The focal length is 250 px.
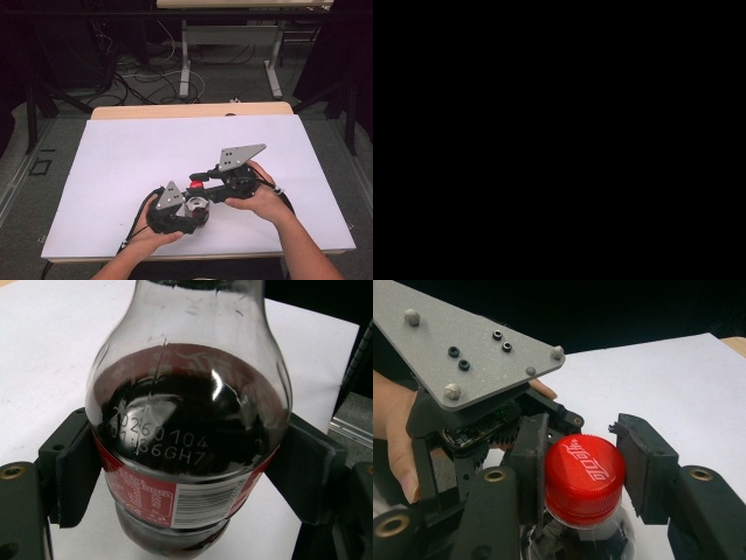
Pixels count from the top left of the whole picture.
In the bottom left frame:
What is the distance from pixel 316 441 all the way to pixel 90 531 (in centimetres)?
15.5

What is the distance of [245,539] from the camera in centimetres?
18.2

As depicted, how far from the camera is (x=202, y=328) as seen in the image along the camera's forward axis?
0.219 ft

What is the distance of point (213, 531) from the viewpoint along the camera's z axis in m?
0.099

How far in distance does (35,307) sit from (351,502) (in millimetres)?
426

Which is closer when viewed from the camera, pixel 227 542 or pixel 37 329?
pixel 227 542

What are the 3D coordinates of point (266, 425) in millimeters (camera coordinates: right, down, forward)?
(23, 2, 76)

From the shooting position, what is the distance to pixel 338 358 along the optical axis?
326 mm

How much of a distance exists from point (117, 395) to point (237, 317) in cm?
3.9

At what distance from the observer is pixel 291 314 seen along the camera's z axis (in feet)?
1.282

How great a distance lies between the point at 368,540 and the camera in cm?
6.2

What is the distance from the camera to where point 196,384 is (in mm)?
69

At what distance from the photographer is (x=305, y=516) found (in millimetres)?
90

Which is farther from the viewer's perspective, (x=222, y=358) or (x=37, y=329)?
(x=37, y=329)

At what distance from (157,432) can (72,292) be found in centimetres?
42.1

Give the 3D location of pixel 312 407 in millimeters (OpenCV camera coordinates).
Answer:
(126, -12, 266)

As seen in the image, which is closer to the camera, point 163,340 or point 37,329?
point 163,340
